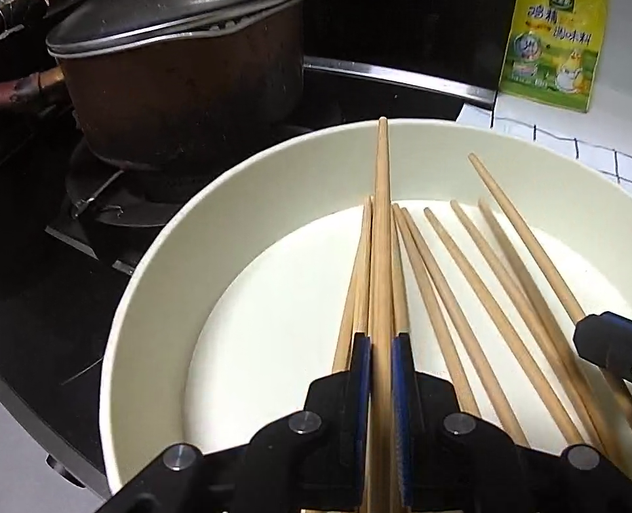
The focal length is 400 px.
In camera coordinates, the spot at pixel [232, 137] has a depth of 23.9 cm.
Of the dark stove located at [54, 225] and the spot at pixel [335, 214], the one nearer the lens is the spot at pixel [335, 214].
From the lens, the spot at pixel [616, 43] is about 35.0 cm away.
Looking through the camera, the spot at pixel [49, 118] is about 45.7 cm away.
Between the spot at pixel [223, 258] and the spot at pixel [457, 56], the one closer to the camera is the spot at pixel [223, 258].
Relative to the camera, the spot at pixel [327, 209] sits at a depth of 24.7 cm.
